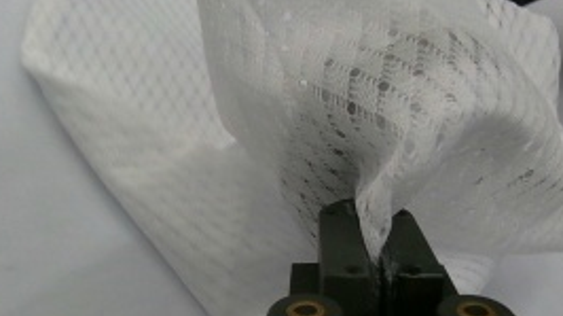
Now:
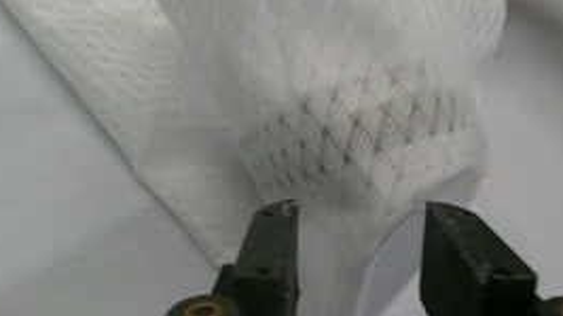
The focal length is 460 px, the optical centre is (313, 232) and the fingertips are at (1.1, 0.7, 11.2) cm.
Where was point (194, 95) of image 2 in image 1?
[267, 234]
